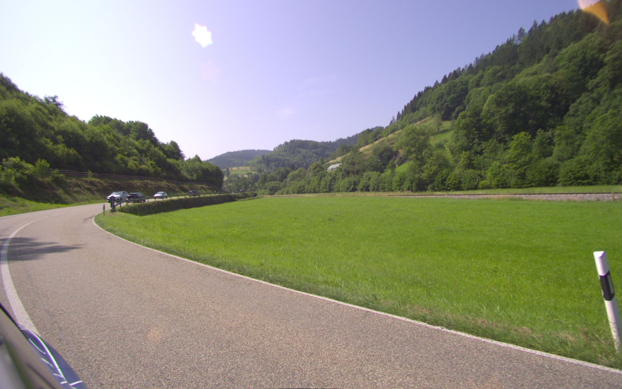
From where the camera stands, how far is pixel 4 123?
50631mm

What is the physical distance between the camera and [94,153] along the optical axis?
6773cm

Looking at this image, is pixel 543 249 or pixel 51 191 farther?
pixel 51 191

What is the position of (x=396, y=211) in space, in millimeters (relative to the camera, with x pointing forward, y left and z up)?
(34070, -9542, -1819)

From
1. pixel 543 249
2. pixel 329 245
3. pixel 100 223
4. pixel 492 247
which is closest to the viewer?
pixel 543 249

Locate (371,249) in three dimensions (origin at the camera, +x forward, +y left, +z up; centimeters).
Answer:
(1552, -314, -261)

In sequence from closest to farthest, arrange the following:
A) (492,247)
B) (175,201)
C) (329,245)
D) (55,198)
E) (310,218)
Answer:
(492,247), (329,245), (310,218), (55,198), (175,201)

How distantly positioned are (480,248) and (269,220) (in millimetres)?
21558

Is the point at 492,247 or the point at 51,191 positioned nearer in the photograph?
the point at 492,247

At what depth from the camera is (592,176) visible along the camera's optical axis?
6609 cm

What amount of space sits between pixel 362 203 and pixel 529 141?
56.2m

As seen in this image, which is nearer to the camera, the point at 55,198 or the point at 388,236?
the point at 388,236

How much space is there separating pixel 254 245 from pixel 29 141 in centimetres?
5729

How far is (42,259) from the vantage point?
7.86 meters

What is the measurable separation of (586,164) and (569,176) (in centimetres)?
413

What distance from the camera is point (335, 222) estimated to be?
27657 mm

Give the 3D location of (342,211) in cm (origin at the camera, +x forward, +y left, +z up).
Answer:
(3825, -433, -211)

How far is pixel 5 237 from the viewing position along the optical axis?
12369 millimetres

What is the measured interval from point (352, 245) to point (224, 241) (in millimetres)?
6949

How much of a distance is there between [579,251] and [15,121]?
69808 mm

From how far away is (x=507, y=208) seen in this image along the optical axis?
94.1 ft

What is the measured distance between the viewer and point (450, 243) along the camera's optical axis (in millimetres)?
15558

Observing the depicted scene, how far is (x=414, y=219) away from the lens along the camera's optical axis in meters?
26.0
